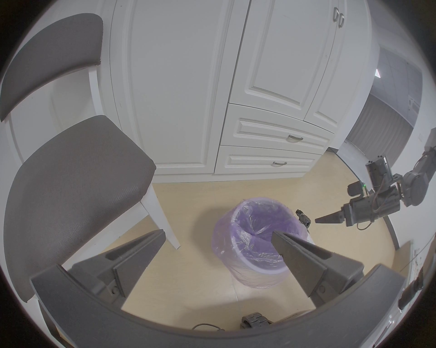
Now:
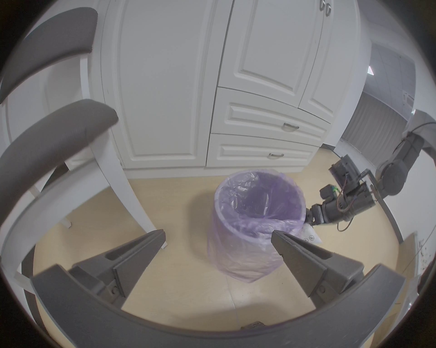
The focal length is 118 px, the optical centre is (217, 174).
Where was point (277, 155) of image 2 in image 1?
[281, 163]
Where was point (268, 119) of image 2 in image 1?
[274, 132]
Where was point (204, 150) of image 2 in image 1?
[213, 159]
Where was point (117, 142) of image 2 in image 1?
hidden
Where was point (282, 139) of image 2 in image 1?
[286, 149]
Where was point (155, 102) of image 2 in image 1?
[168, 116]
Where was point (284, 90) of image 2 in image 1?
[291, 105]
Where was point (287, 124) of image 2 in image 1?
[291, 136]
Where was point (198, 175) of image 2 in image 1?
[206, 181]
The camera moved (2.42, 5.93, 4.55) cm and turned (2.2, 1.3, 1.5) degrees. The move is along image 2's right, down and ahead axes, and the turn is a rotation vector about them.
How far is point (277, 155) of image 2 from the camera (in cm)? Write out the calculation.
In image 1: (281, 163)
Lens distortion: too large to triangulate
Depth by eye ≈ 63.3 cm
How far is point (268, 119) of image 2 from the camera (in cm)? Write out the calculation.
In image 1: (274, 132)
Lens distortion: too large to triangulate
Depth by eye ≈ 46.6 cm
